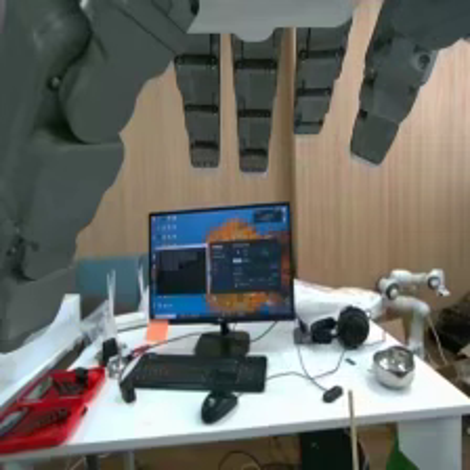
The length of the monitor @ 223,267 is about 54.3 cm.
